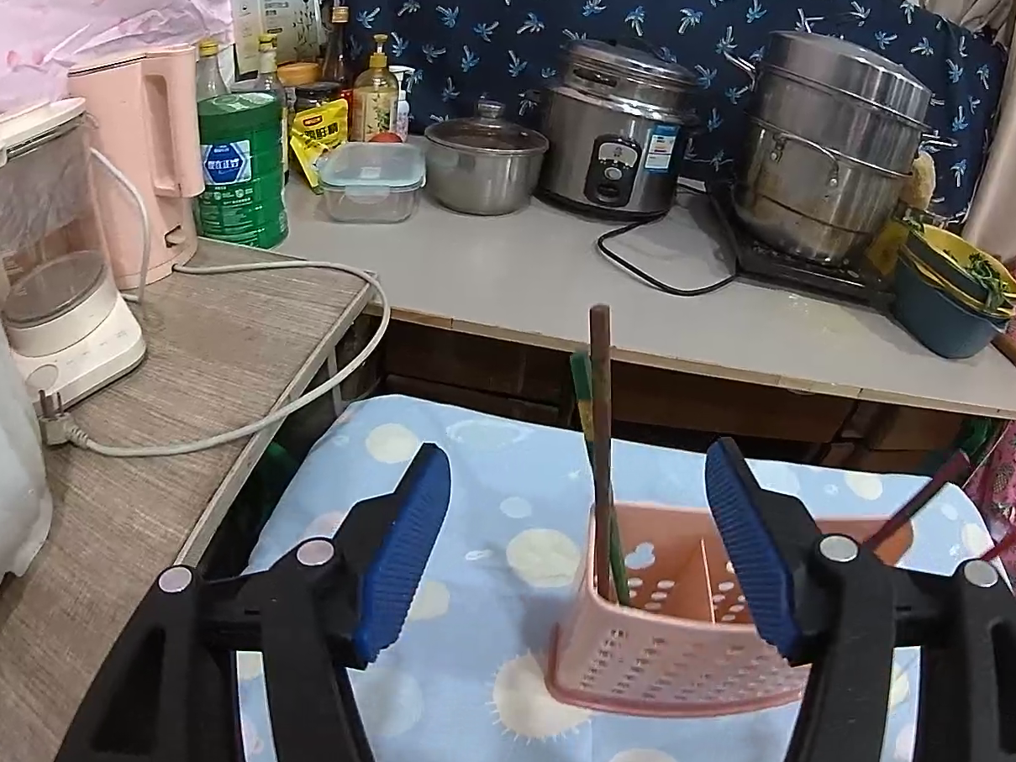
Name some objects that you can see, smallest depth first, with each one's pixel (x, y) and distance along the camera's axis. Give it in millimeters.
- pink plastic basket: [686, 643], 191 mm
- brown chopstick: [601, 363], 201 mm
- green plastic canister: [240, 202], 499 mm
- metal steamer pot: [837, 127], 598 mm
- clear food container: [361, 181], 619 mm
- blue plastic bowl: [950, 330], 620 mm
- stainless steel pot: [803, 197], 660 mm
- stainless steel pot: [486, 163], 695 mm
- silver rice cooker: [615, 120], 706 mm
- yellow seasoning packet: [313, 132], 717 mm

